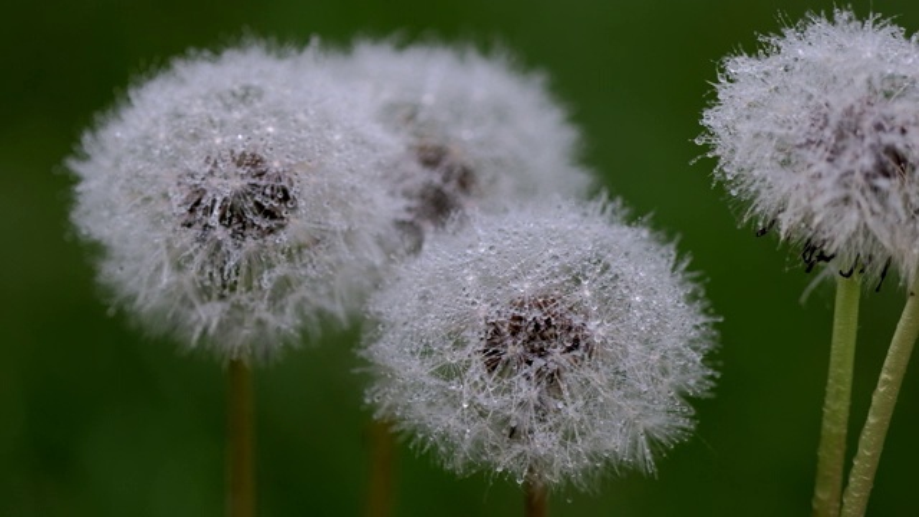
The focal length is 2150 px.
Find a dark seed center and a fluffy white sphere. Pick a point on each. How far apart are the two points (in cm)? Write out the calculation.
Dark seed center: pixel (243, 198), depth ~ 27.2 cm
Fluffy white sphere: pixel (542, 346), depth ~ 25.7 cm
Difference in the image plane ~ 4.1 cm
Depth difference = 27.2 - 25.7 = 1.5 cm
Straight-line distance = sqrt(difference in the image plane**2 + depth difference**2) = sqrt(4.1**2 + 1.5**2) = 4.4 cm
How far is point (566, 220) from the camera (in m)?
0.267
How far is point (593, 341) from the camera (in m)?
0.256
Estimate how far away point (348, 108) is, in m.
0.288
